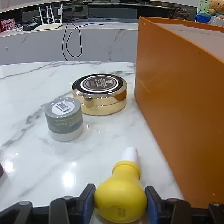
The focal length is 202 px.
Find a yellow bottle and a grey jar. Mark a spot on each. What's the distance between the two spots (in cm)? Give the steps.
Yellow bottle: pixel (121, 201), depth ≈ 11.1 cm
Grey jar: pixel (65, 119), depth ≈ 20.1 cm
Gap in the image plane ≈ 8.1 cm
Depth gap = 20.1 − 11.1 = 9.0 cm
Distance = √(gap in the image plane² + depth gap²) = √(8.1² + 9.0²) = 12.1 cm
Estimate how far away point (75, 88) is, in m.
0.25
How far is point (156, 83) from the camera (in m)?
0.20
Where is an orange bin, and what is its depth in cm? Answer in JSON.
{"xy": [218, 128], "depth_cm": 10.9}
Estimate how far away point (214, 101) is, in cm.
10.9
